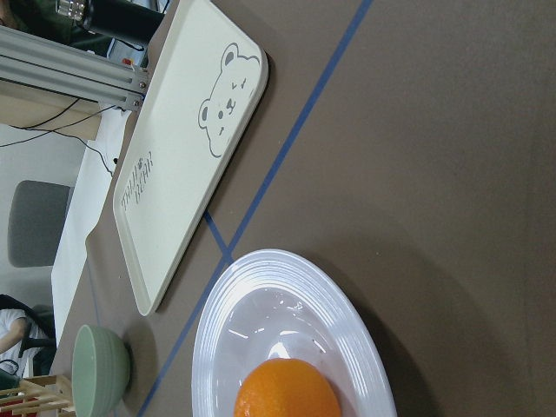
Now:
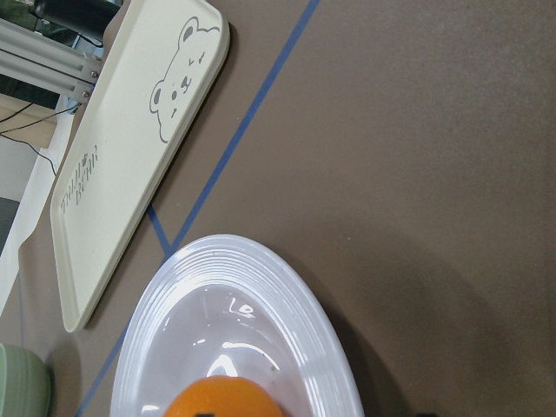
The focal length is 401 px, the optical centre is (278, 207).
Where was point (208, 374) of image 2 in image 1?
[269, 356]
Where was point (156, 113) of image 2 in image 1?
[205, 129]
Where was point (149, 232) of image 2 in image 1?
[207, 233]
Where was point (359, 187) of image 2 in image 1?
[384, 211]
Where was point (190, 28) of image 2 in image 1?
[231, 53]
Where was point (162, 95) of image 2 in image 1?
[209, 113]
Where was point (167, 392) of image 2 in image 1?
[236, 368]
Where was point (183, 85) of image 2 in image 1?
[228, 107]
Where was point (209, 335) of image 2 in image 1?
[267, 325]
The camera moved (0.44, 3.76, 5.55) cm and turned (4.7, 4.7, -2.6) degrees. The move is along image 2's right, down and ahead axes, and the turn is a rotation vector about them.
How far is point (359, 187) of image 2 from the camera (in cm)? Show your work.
Match in image 1: (384, 211)
Lens distortion: small
Without the rotation = (384, 211) rotated by (-4.7, -4.7, 2.6) degrees = (349, 248)
Parallax in y = 248 − 187 = 61 px
Pixels from centre = 248 − 207 = 41 px
Depth = (focal length × move down − pixels from centre × move ahead) ÷ parallax = (401 × 3.76 − 41 × 5.55) ÷ 61 = (1507.76 − 227.55) ÷ 61 = 1280.21 ÷ 61 = 21.0 cm
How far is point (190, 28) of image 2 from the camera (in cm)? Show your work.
Match in image 1: (231, 53)
Lens distortion: small
Without the rotation = (231, 53) rotated by (-4.7, -4.7, 2.6) degrees = (205, 85)
Parallax in y = 85 − 28 = 57 px
Pixels from centre = 85 − 207 = -122 px
Depth = (focal length × move down − pixels from centre × move ahead) ÷ parallax = (401 × 3.76 − (-122) × 5.55) ÷ 57 = (1507.76 − (-677.1)) ÷ 57 = 2184.86 ÷ 57 = 38.3 cm
